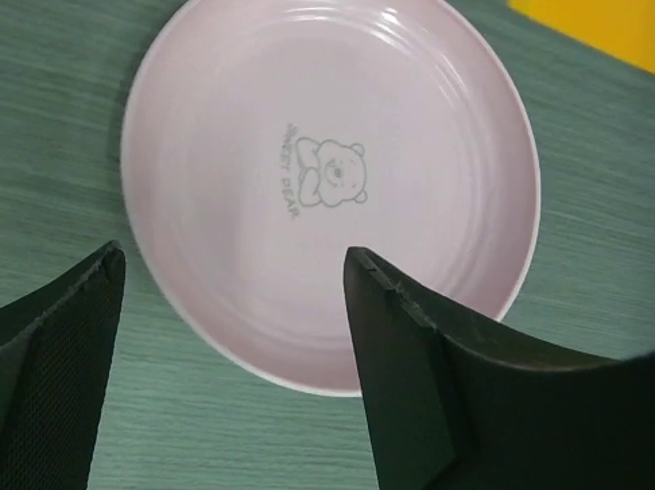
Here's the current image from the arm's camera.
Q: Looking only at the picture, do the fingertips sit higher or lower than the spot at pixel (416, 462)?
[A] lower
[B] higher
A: [B]
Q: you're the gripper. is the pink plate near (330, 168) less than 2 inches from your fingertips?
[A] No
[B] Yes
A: [A]
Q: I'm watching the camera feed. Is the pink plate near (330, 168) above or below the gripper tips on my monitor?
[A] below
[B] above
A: [B]
